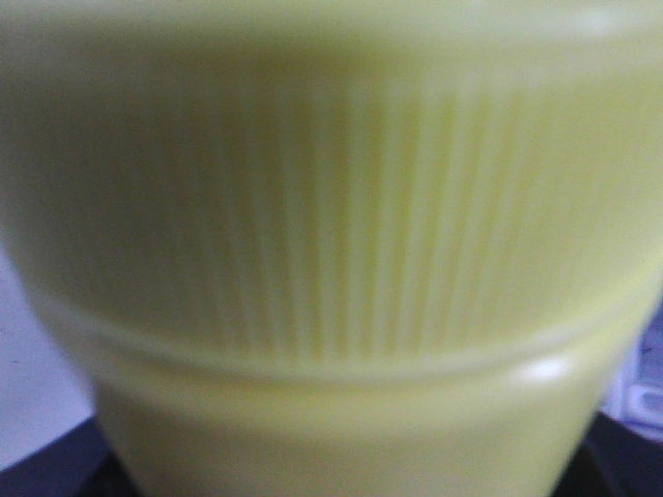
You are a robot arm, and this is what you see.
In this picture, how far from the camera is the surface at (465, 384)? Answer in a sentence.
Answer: The distance from the camera to the surface at (465, 384) is 7.3 cm.
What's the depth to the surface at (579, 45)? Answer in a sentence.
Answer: Relative to the camera, the surface at (579, 45) sits at a depth of 7.7 cm.
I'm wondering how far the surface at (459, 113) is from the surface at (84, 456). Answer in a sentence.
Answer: The 3D distance between the surface at (84, 456) and the surface at (459, 113) comes to 6.0 cm.
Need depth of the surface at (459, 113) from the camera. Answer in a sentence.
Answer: In camera coordinates, the surface at (459, 113) has a depth of 6.0 cm.
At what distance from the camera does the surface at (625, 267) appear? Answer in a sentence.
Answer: The surface at (625, 267) sits 9.1 cm from the camera.
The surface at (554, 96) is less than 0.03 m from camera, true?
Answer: Nope.
